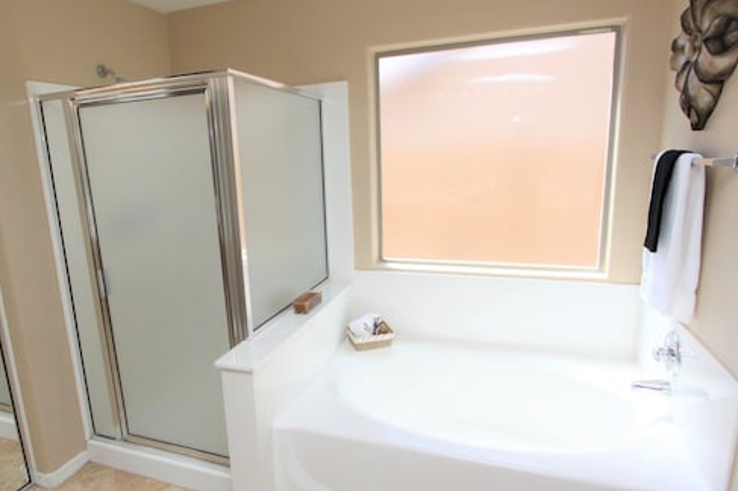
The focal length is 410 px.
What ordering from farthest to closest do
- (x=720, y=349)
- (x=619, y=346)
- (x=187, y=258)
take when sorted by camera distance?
1. (x=619, y=346)
2. (x=187, y=258)
3. (x=720, y=349)

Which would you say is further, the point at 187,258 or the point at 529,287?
the point at 529,287

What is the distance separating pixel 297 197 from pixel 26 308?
138cm

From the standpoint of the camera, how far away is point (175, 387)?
2029 mm

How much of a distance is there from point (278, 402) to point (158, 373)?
2.34 ft

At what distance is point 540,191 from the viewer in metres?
2.28

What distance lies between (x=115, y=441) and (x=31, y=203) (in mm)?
1310

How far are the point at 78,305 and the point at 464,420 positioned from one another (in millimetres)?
2133

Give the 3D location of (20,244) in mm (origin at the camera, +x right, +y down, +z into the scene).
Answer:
(-1617, -4, 1847)

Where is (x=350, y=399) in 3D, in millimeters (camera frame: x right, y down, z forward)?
(-94, 747, 2024)

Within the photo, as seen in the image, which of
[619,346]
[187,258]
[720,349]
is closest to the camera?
[720,349]

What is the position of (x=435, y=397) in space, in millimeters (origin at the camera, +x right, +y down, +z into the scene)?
(359, 833, 2302)

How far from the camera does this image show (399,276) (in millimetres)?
2502

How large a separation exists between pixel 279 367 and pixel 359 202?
43.1 inches

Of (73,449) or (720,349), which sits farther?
(73,449)

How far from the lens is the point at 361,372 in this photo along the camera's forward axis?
2.22 metres

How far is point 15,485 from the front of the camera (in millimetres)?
2005

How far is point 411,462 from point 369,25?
2.12 metres

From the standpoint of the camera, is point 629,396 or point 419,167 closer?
point 629,396

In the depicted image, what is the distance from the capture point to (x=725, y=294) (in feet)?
4.68

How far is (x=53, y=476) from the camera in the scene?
80.2 inches

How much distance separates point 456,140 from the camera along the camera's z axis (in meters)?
2.34

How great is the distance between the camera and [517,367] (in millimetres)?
2253
